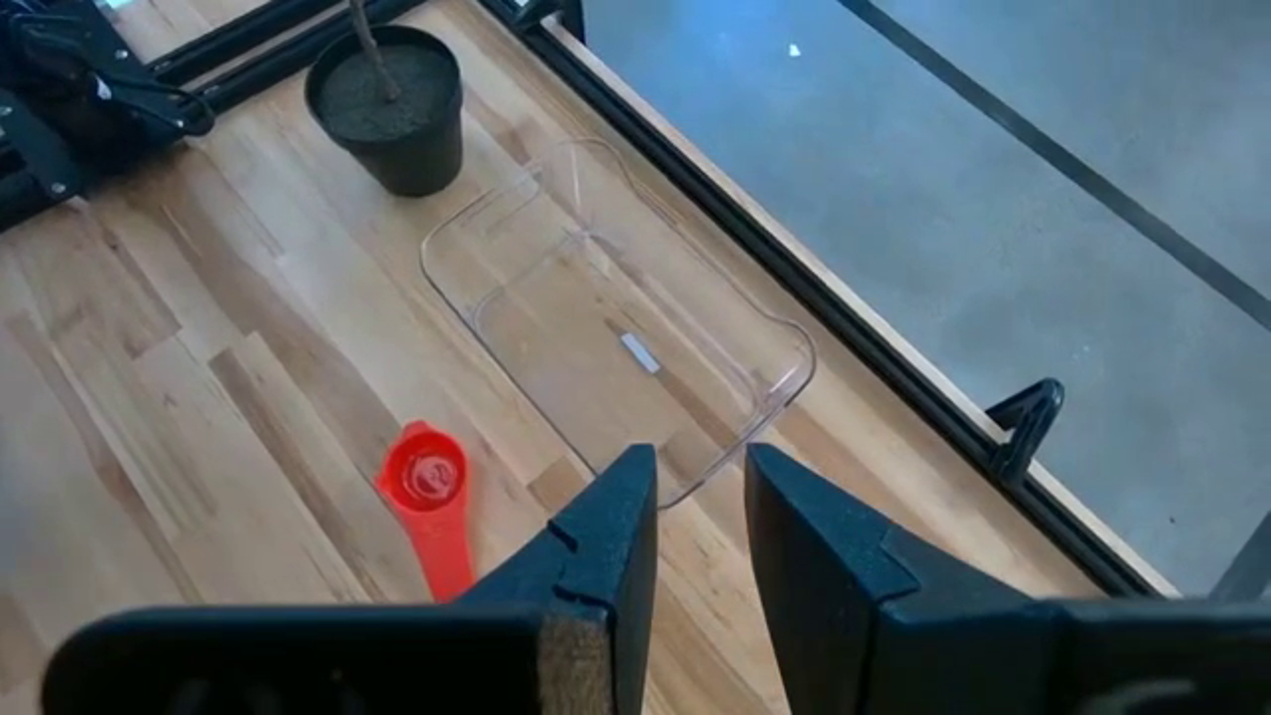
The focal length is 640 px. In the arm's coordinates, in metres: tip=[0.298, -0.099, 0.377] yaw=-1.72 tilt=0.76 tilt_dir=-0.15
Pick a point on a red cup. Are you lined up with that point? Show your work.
Red cup: at (422, 483)
Going straight down, the gripper lands at: (658, 596)
Gap right in the image ≈ -0.177 m
Gap up in the image ≈ 0.076 m
Image right, in the arm's axes = (cos(yaw), sin(yaw)) = (cos(-1.72), sin(-1.72)) = (-0.149, -0.989)
Image up, in the arm's axes = (-sin(yaw), cos(yaw)) = (0.989, -0.149)
Move = gap right · image right + gap up · image up = -0.177 · (-0.149, -0.989) + 0.076 · (0.989, -0.149) = (0.102, 0.164) m
Goal = tip + move = (0.298, -0.099) + (0.102, 0.164) = (0.400, 0.065) m
Length of the move = √(0.102² + 0.164²) = 0.193 m
Lined up (within 0.02 m)? 0.193 ≥ 0.02, so no
